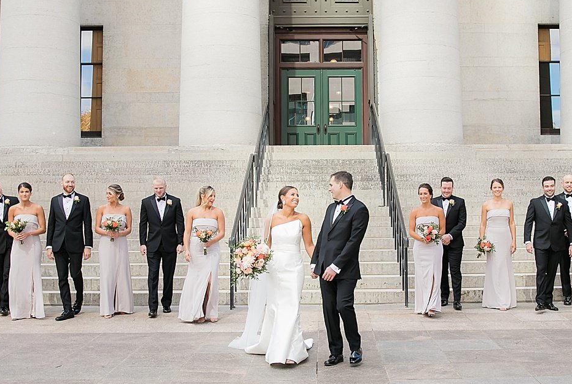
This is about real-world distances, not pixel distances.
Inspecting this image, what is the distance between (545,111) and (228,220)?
14217 millimetres

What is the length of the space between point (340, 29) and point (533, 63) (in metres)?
6.39

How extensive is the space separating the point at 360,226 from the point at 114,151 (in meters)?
12.2

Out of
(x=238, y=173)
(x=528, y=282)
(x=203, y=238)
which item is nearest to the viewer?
(x=203, y=238)

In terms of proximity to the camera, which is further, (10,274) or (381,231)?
(381,231)

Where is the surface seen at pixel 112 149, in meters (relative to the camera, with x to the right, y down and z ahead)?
(-4.37, -1.07, 19.02)

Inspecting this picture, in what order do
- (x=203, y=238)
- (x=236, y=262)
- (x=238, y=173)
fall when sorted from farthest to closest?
1. (x=238, y=173)
2. (x=203, y=238)
3. (x=236, y=262)

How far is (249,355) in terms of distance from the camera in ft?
27.2

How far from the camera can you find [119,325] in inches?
403

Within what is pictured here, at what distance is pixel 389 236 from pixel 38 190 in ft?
24.7

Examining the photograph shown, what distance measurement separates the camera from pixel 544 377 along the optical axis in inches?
273

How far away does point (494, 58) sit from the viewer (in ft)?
78.9

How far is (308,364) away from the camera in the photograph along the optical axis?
7809mm

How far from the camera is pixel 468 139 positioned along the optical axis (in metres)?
23.7

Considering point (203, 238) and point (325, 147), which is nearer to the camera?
point (203, 238)

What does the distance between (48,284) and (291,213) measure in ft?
18.6

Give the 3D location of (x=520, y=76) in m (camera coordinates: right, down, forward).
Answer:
(7.60, -3.75, 24.04)

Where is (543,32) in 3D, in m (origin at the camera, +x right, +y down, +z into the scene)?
(8.60, -5.33, 24.66)

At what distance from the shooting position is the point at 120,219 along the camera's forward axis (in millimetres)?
11126

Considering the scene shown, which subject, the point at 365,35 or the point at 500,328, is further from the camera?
the point at 365,35

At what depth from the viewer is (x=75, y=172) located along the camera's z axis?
55.7 feet

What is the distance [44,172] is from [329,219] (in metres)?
10.8

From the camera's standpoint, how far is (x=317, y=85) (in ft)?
79.5
